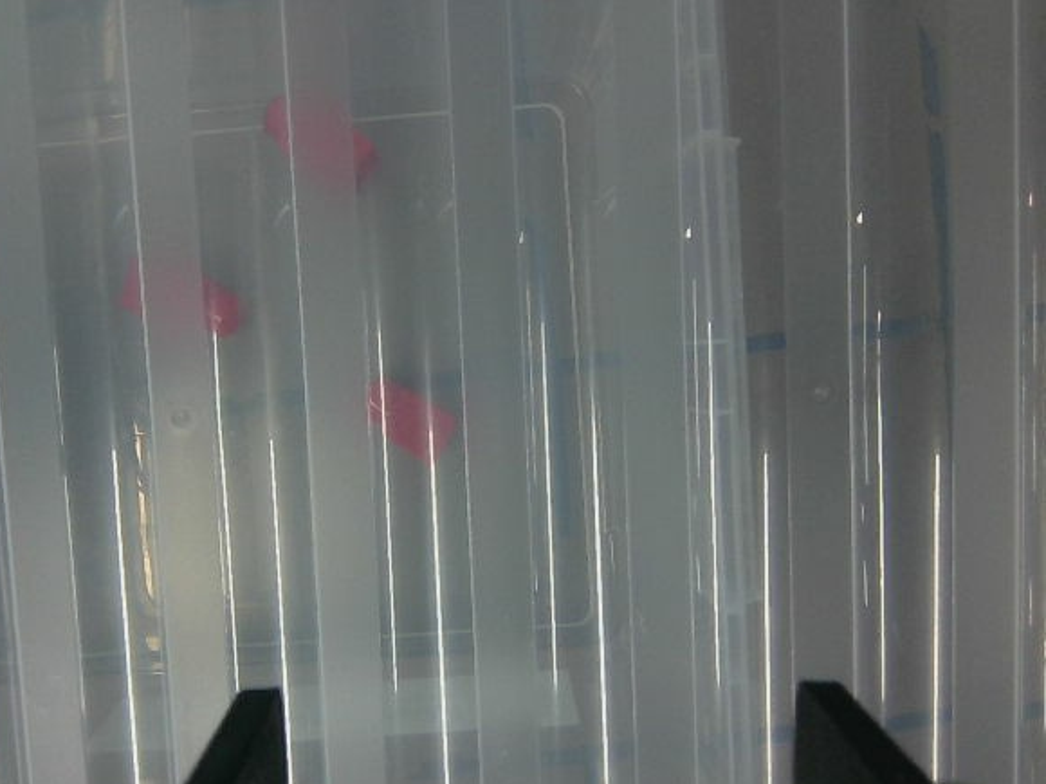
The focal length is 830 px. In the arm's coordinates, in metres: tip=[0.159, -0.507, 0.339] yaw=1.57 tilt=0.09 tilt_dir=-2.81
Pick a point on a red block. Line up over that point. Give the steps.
Red block: at (415, 424)
Spot straight below the gripper: (518, 549)
Offset right in the image ≈ -0.038 m
Offset up in the image ≈ 0.049 m
Image right, in the arm's axes = (cos(yaw), sin(yaw)) = (cos(1.57), sin(1.57)) = (0.001, 1.000)
Image up, in the arm's axes = (-sin(yaw), cos(yaw)) = (-1.000, 0.001)
Move = offset right · image right + offset up · image up = -0.038 · (0.001, 1.000) + 0.049 · (-1.000, 0.001) = (-0.049, -0.038) m
Target = tip + move = (0.159, -0.507) + (-0.049, -0.038) = (0.110, -0.545) m
Distance to move = √((-0.049)² + (-0.038)²) = 0.062 m
Lined up before the move (within 0.02 m)? 0.062 ≥ 0.02, so no
